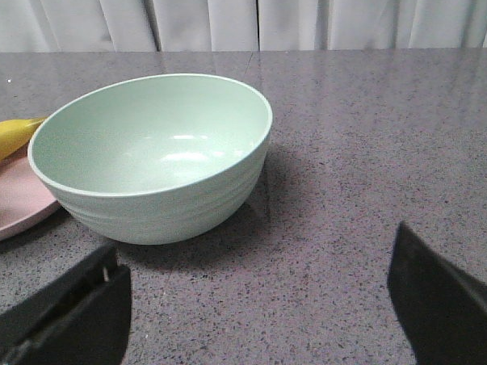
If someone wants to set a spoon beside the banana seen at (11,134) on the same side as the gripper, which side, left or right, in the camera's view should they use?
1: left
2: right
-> 2
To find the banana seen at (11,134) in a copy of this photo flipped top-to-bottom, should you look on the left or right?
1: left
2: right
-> 1
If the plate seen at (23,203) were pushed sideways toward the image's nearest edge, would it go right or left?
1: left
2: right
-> 1
